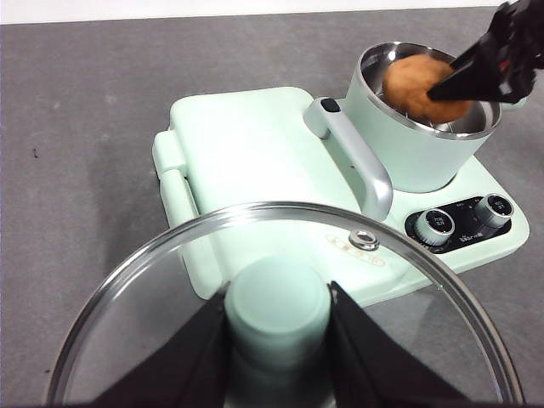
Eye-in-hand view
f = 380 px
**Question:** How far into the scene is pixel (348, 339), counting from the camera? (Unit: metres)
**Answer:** Depth: 0.085 m.

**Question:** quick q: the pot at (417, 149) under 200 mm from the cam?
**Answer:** No.

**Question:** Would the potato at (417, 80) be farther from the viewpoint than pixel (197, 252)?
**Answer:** Yes.

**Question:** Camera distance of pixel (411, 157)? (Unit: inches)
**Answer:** 15.2 in or so.

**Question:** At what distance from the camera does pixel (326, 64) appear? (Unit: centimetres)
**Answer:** Maybe 65.3 cm.

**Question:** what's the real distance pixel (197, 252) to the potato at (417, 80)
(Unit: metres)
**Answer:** I'd say 0.322 m.

